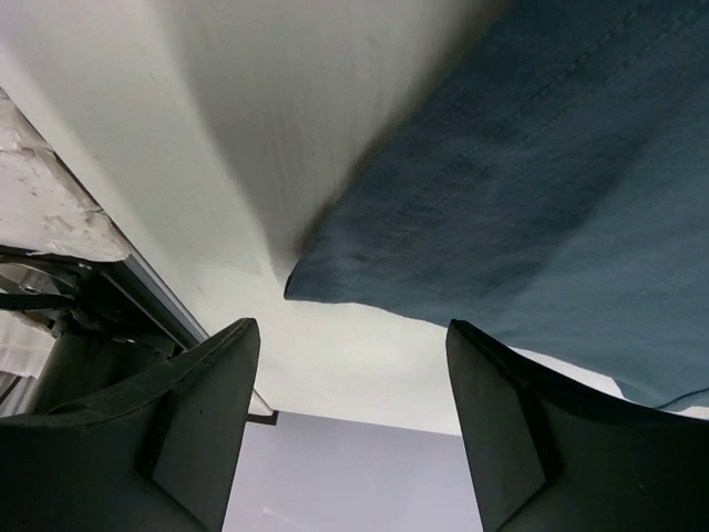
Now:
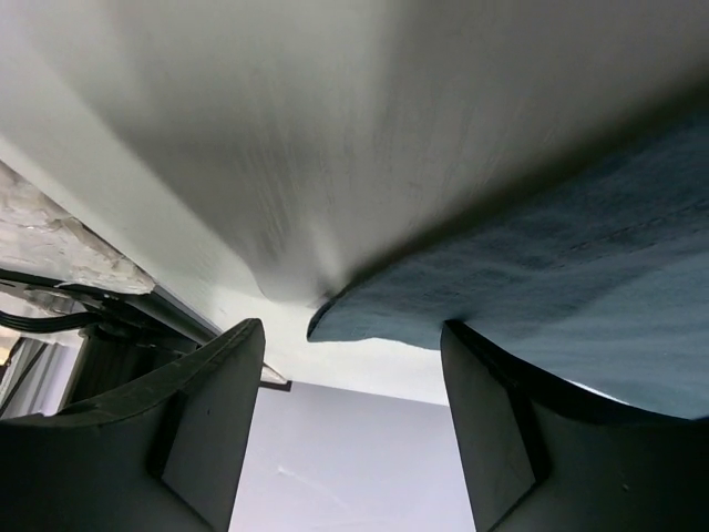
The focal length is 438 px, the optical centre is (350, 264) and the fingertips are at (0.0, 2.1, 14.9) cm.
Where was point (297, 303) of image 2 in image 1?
[279, 266]
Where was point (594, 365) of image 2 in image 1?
[576, 326]
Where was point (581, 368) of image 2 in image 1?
[565, 334]
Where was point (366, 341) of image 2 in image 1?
[346, 314]
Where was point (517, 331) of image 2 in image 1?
[497, 277]
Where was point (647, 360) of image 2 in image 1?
[625, 305]
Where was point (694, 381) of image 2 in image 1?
[674, 336]
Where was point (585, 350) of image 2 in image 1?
[563, 296]
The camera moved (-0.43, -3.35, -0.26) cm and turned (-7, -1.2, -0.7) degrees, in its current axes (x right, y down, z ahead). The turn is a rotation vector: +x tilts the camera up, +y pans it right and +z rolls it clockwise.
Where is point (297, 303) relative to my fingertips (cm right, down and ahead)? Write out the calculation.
Match in image 1: (279, 266)
Lens distortion: small
Corrected for the turn = (279, 266) rotated by (7, 1.2, 0.7) degrees = (288, 212)
Shift in y = 212 - 303 = -91 px
Pixels from centre = 212 - 264 = -52 px
Depth = (focal length * move down - pixels from centre * move ahead) / shift = (438 * (-3.35) - (-52) * (-0.26)) / (-91) = (-1467.3 - 13.52) / (-91) = -1480.82 / (-91) = 16.3 cm
Right of the camera = (x - centre x) * depth / focal length = (297 - 350) * 16.3 / 438 = -2.0 cm
Down from the camera = (y - centre y) * depth / focal length = (303 - 264) * 16.3 / 438 = 1.5 cm
From the fingertips = (right, down, depth) - fingertips = (-2.0, 1.5, 16.3) - (0.0, 2.1, 14.9) = (-2.0, -0.6, 1.4) cm
Between the fingers? maybe
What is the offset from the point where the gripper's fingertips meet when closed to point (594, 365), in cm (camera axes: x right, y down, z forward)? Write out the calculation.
Match in image 1: (576, 326)
Lens distortion: small
Corrected for the turn = (576, 326) rotated by (7, 1.2, 0.7) degrees = (585, 275)
Shift in y = 275 - 365 = -90 px
Pixels from centre = 275 - 264 = 11 px
Depth = (focal length * move down - pixels from centre * move ahead) / shift = (438 * (-3.35) - 11 * (-0.26)) / (-90) = (-1467.3 - (-2.86)) / (-90) = -1464.44 / (-90) = 16.3 cm
Right of the camera = (x - centre x) * depth / focal length = (594 - 350) * 16.3 / 438 = 9.1 cm
Down from the camera = (y - centre y) * depth / focal length = (365 - 264) * 16.3 / 438 = 3.8 cm
From the fingertips = (right, down, depth) - fingertips = (9.1, 3.8, 16.3) - (0.0, 2.1, 14.9) = (9.1, 1.7, 1.4) cm
Between the fingers? no
